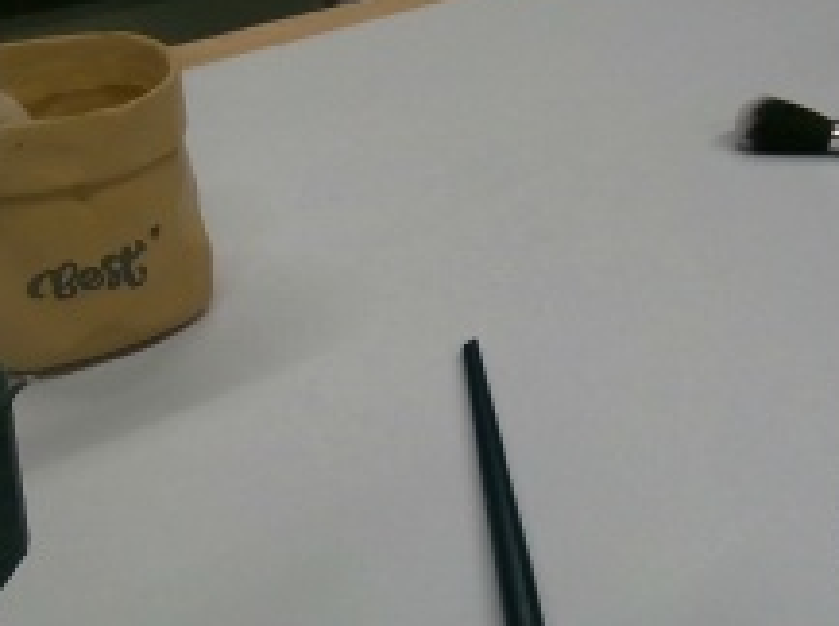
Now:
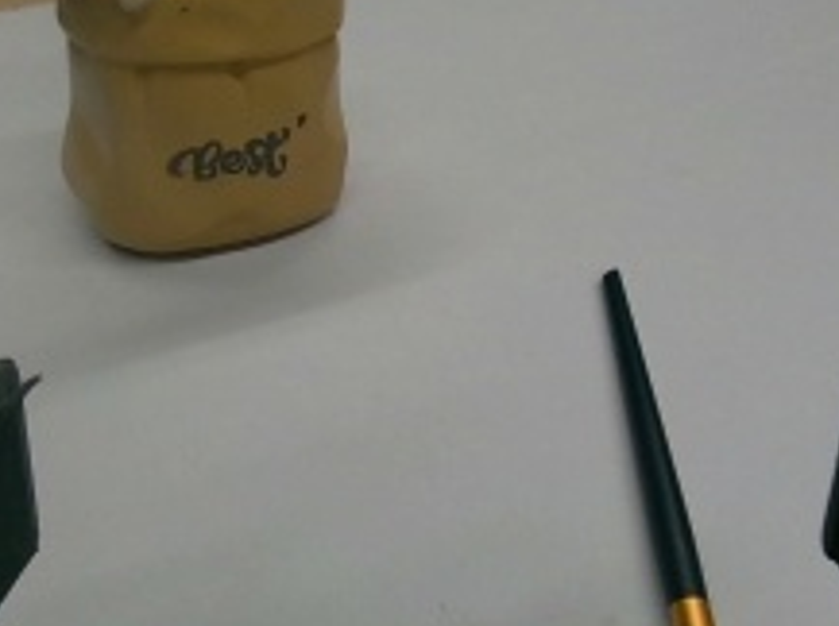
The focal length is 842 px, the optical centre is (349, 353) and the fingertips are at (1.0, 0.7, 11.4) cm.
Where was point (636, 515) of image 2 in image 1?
[487, 581]
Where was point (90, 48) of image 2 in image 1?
out of view
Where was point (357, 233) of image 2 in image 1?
[229, 329]
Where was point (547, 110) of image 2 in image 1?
[414, 189]
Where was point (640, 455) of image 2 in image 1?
[492, 520]
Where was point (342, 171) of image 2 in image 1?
[208, 272]
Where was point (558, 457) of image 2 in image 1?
[414, 532]
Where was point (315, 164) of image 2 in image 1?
[174, 271]
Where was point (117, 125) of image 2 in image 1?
out of view
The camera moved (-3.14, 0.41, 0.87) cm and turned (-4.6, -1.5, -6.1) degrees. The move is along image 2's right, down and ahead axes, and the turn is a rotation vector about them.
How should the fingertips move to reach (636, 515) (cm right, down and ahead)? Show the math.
In image 1: (487, 581)
Lens distortion: small
Without the rotation = (487, 581) rotated by (4.6, 1.5, 6.1) degrees = (486, 525)
Parallax in x = 486 - 636 = -150 px
Pixels from centre = 486 - 349 = 137 px
Depth = (focal length × move right - pixels from centre × move ahead) / parallax = (842 × (-3.14) - 137 × 0.87) / (-150) = (-2643.88 - 119.19) / (-150) = -2763.07 / (-150) = 18.4 cm
Right of the camera = (x - centre x) × depth / focal length = (636 - 349) × 18.4 / 842 = 6.3 cm
Down from the camera = (y - centre y) × depth / focal length = (515 - 353) × 18.4 / 842 = 3.5 cm
Offset = (right, down, depth) - fingertips = (6.3, 3.5, 18.4) - (1.0, 0.7, 11.4) = (5.3, 2.8, 7.0) cm
Would closing now pinch that exact spot? no
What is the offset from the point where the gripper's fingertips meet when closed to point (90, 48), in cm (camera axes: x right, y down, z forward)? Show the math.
In image 1: out of view, so can't triangulate
Depth ≈ 20.6 cm
Right of the camera = (x - centre x) × depth / focal length = (90 - 349) × 20.6 / 842 = -6.3 cm
Down from the camera = (y - centre y) × depth / focal length = (48 - 353) × 20.6 / 842 = -7.5 cm
Offset = (right, down, depth) - fingertips = (-6.3, -7.5, 20.6) - (1.0, 0.7, 11.4) = (-7.3, -8.2, 9.2) cm
Would closing now pinch that exact spot? no
